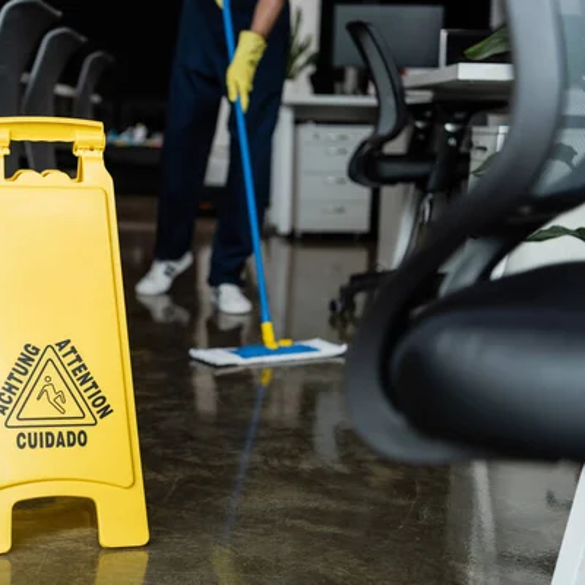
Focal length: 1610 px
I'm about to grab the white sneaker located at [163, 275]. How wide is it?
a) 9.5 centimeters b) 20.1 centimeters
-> a) 9.5 centimeters
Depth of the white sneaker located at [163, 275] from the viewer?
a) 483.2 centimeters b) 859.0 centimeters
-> a) 483.2 centimeters
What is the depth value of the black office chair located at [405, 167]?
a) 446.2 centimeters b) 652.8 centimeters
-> a) 446.2 centimeters
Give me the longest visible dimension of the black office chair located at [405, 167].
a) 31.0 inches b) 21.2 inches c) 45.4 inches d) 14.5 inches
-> a) 31.0 inches
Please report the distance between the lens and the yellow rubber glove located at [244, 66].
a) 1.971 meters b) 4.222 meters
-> b) 4.222 meters
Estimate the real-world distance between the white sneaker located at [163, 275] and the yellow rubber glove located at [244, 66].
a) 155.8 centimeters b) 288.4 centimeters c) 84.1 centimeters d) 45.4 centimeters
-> c) 84.1 centimeters
